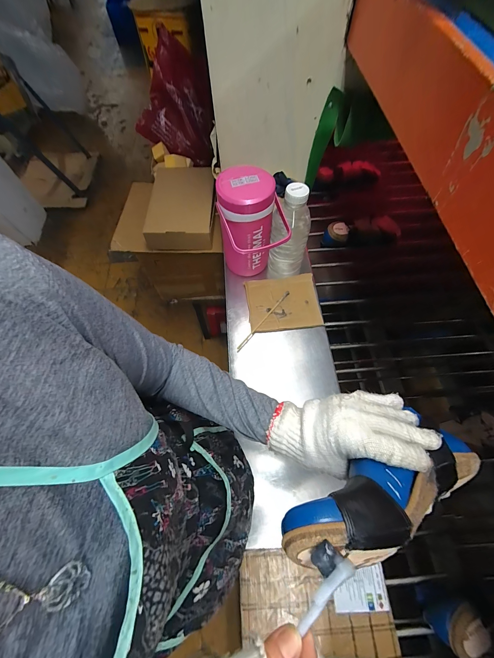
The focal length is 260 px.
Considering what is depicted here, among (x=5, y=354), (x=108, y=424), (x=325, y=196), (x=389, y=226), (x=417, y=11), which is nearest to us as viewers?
(x=5, y=354)

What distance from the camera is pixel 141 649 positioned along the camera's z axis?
0.14m

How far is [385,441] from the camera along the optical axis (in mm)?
235

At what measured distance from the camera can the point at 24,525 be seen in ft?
0.44

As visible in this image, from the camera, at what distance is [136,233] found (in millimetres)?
882

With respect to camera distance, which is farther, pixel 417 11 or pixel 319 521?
pixel 417 11

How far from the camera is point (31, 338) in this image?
147 mm

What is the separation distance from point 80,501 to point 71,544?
0.02 metres

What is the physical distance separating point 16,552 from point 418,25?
596 millimetres

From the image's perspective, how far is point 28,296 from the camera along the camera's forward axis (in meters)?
0.15

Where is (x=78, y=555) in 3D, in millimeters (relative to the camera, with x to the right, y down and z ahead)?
(-102, 137, 160)

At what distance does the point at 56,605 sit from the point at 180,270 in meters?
0.91

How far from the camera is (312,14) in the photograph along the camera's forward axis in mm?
454

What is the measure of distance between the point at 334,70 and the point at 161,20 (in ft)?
3.22

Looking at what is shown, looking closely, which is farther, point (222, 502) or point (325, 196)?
point (325, 196)

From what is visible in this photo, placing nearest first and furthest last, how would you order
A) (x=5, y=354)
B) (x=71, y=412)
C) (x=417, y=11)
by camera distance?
1. (x=5, y=354)
2. (x=71, y=412)
3. (x=417, y=11)

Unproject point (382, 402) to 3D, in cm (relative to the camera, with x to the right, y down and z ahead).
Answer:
(15.7, 8.5, 30.4)

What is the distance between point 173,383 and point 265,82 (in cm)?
60.7

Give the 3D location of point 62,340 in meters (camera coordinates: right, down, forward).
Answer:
(-0.112, 0.007, 0.159)

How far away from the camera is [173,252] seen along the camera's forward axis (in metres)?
0.87

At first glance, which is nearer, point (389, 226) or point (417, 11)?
point (417, 11)

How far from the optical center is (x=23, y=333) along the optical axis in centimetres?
14.3

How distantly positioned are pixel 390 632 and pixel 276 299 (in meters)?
0.62
